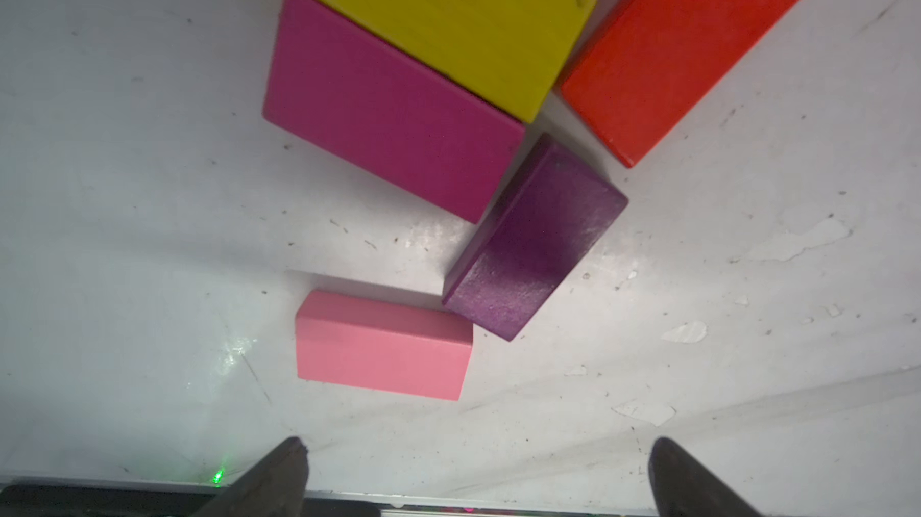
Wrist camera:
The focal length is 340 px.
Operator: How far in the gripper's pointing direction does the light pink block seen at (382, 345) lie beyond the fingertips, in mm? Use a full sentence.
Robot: The remaining forward travel before the fingers are even with the light pink block seen at (382, 345) is 32 millimetres.
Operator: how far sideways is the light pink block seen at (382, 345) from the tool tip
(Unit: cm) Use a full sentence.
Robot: Lining my fingers up with the light pink block seen at (382, 345) takes a sideways move of 3.5 centimetres to the left.
